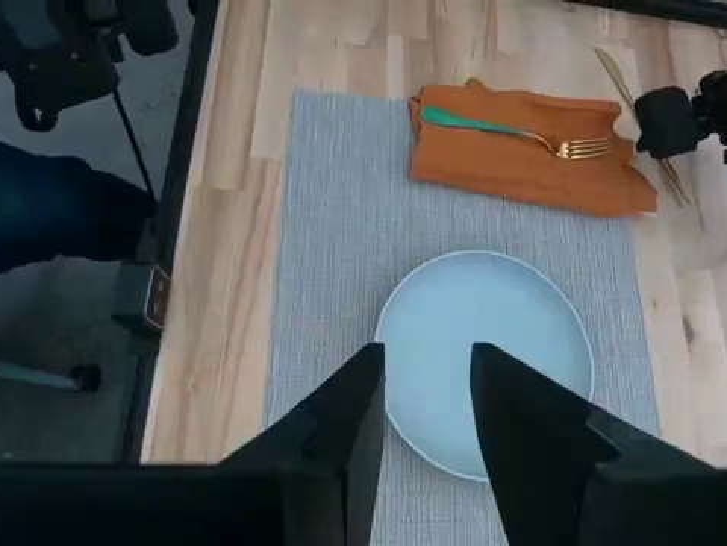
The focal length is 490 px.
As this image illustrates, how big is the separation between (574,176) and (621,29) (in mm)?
264

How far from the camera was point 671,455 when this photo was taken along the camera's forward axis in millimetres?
59

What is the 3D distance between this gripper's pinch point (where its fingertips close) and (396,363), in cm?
32.6

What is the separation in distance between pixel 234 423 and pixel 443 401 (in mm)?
176

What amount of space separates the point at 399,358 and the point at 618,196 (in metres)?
0.281

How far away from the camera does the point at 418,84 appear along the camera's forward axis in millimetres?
532

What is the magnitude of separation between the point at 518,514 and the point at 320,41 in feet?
1.783

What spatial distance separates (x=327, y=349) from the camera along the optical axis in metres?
0.427

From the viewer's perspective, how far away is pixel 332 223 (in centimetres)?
46.5

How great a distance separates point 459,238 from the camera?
47.8 cm

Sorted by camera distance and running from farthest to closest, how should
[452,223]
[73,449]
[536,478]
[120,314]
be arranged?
[73,449] → [452,223] → [120,314] → [536,478]

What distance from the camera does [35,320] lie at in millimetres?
1146

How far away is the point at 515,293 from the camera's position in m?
0.461

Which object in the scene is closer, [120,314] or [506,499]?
[506,499]

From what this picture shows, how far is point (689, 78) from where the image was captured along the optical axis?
0.594 m

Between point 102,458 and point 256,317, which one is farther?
point 102,458

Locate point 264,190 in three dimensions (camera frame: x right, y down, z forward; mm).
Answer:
(-93, -78, 467)

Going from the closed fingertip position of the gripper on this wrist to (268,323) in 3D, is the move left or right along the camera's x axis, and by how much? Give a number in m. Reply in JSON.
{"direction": "left", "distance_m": 0.095}

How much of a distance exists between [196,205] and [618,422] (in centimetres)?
43.7

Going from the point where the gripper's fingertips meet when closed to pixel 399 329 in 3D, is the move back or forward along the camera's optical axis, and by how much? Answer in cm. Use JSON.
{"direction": "forward", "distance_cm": 32.9}

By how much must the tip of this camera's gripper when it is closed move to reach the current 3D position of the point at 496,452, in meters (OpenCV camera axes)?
(0.010, 0.013, -0.022)

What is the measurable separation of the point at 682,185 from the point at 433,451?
409 millimetres

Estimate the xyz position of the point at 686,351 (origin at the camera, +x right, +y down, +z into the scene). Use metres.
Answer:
(0.321, 0.077, 0.472)

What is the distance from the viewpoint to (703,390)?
461mm

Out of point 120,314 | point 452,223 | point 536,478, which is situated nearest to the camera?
point 536,478

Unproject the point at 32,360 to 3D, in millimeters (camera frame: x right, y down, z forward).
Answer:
(-744, 196, 1117)

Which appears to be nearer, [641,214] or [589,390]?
[589,390]
